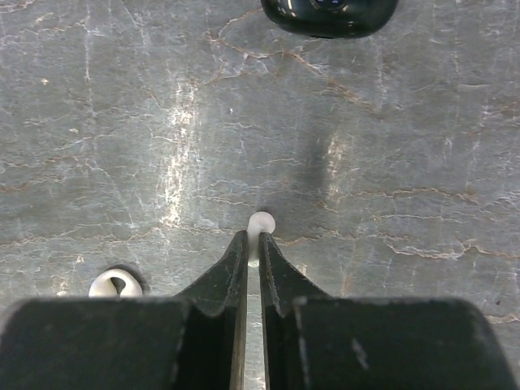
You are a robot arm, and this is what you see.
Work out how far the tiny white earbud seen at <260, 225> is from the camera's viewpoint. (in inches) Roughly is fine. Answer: The distance from the camera to the tiny white earbud seen at <260, 225> is 6 inches.
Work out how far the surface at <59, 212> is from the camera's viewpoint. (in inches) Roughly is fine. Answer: The distance from the camera to the surface at <59, 212> is 7 inches.
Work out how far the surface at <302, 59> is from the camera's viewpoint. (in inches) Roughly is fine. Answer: The distance from the camera to the surface at <302, 59> is 6 inches.
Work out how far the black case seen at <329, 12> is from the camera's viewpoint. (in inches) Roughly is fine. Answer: The distance from the camera to the black case seen at <329, 12> is 5 inches.
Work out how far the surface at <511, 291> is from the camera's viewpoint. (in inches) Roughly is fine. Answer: The distance from the camera to the surface at <511, 291> is 6 inches.
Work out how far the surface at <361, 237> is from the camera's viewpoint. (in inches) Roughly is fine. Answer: The distance from the camera to the surface at <361, 237> is 6 inches.
